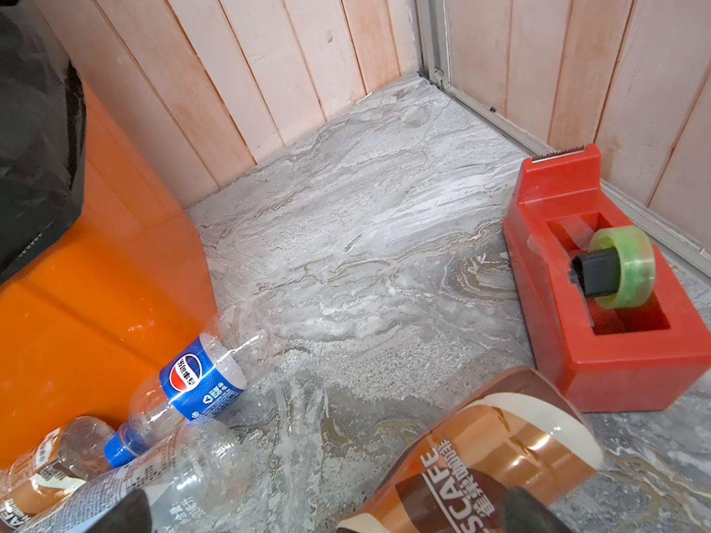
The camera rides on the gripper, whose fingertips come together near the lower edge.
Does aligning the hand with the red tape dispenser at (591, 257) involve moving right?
yes

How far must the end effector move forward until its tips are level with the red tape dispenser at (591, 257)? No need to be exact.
11 centimeters

